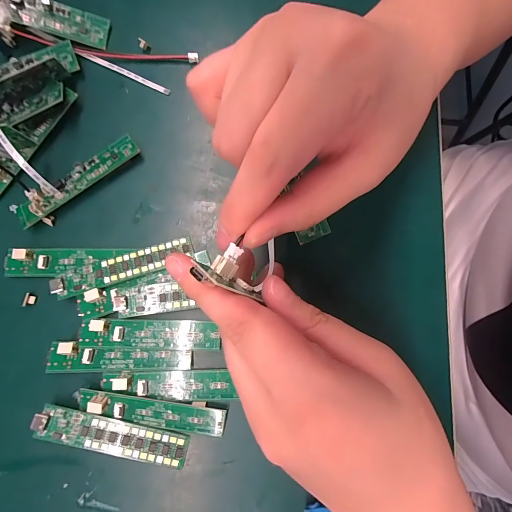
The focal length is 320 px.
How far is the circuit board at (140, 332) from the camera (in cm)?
18.8
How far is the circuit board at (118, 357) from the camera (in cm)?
18.4
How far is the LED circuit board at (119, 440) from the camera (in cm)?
17.7
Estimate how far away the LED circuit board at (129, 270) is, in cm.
19.5
